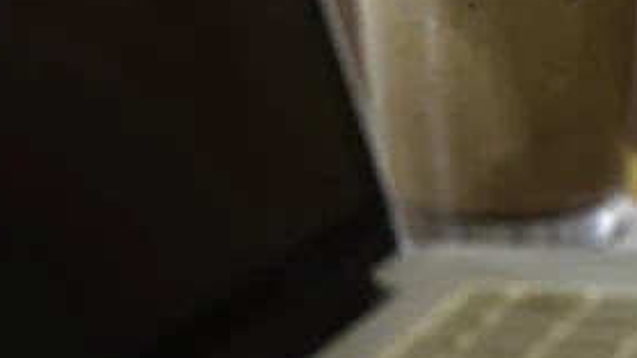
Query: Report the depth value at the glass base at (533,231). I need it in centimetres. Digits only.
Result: 80.3
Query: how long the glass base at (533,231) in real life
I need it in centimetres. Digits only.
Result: 5.8
